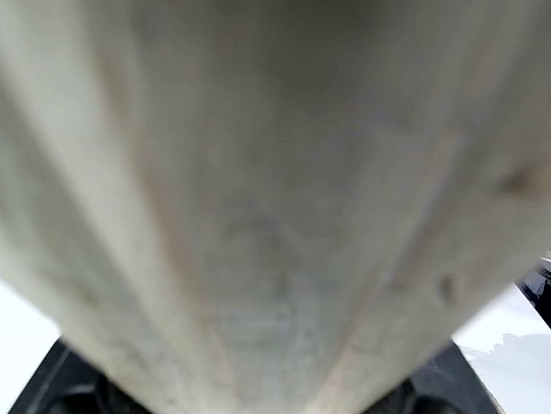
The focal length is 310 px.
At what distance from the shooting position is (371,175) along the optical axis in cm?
4.6

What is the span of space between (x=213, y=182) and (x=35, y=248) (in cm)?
3.1

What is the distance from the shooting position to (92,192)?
4.5 cm

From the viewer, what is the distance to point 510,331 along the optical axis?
14.14 inches

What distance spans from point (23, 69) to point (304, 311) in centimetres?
5.1

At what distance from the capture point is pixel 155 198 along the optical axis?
4.6 cm

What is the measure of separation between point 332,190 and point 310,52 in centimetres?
1.8

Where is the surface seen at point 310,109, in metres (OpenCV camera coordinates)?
(0.005, -0.013, 0.043)

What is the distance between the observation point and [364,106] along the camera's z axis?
1.68 inches

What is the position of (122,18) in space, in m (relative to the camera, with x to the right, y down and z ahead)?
(-0.018, -0.022, 0.037)

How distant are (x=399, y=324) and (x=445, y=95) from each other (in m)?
0.04

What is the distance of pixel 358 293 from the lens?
5.1 centimetres

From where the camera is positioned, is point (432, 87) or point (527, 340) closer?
point (432, 87)

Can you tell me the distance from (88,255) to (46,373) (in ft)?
0.07

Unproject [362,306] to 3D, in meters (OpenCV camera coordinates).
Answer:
(0.015, 0.017, 0.052)

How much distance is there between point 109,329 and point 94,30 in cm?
4.7

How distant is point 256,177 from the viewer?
0.148 ft

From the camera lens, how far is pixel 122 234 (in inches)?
1.88

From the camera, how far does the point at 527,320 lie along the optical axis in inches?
15.17

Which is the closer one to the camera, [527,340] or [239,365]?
[239,365]

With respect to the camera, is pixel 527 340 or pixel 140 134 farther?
pixel 527 340
